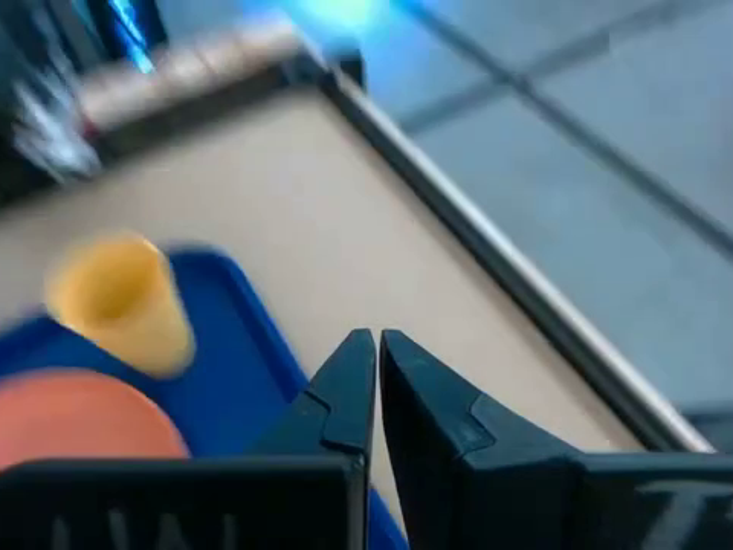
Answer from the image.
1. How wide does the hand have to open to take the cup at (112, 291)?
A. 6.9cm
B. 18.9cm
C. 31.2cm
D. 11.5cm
D
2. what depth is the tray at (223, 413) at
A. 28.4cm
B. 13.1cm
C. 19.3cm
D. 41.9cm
D
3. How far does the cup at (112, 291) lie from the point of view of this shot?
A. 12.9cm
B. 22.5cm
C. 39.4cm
C
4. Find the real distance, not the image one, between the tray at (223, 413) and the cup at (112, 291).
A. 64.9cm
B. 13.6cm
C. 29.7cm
B
